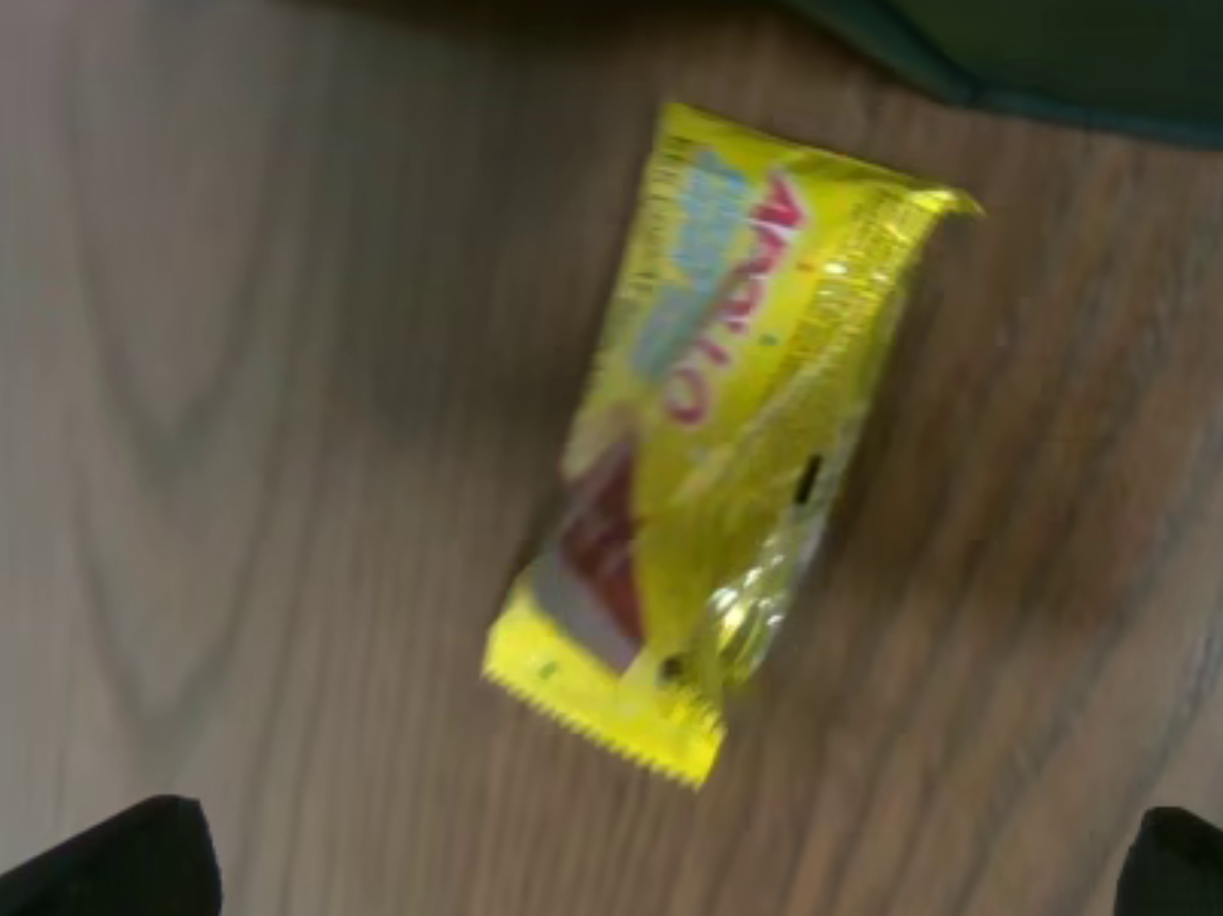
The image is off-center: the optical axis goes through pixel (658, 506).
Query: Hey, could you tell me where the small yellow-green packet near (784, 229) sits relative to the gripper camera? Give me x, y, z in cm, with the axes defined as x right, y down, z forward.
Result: [1.8, -4.0, 14.4]
